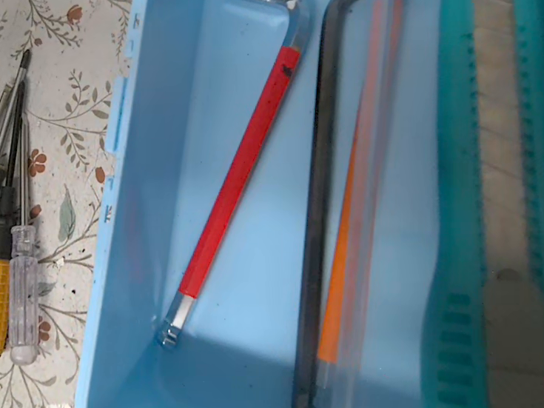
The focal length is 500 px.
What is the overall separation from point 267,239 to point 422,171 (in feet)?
0.24

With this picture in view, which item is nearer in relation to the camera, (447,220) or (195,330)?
(447,220)

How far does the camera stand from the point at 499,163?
0.17 m

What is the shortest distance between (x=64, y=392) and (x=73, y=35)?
8.01 inches

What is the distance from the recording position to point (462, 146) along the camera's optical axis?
17.1 centimetres

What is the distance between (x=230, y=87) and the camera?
269mm

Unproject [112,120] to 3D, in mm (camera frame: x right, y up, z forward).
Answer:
(-68, 33, 202)

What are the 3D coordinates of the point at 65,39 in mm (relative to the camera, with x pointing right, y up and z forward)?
(-131, 99, 292)

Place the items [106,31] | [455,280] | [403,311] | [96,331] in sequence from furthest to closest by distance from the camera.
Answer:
[106,31] → [403,311] → [96,331] → [455,280]

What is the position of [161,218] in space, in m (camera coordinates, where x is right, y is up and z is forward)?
(-0.056, -0.007, 0.246)

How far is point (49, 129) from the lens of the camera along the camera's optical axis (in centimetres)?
28.7

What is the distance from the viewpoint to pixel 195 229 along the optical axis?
263 millimetres

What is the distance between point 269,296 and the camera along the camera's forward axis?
256mm

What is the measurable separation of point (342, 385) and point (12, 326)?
17.2 centimetres

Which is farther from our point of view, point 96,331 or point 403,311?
point 403,311

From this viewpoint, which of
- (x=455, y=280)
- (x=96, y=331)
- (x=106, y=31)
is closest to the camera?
(x=455, y=280)

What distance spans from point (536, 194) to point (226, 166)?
0.14 meters

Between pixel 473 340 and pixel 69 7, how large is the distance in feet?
0.89

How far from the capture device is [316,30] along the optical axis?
0.27 m

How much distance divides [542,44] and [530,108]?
0.02m

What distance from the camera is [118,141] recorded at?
0.20m

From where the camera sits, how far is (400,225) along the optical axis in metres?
0.25

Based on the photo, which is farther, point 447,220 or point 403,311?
point 403,311
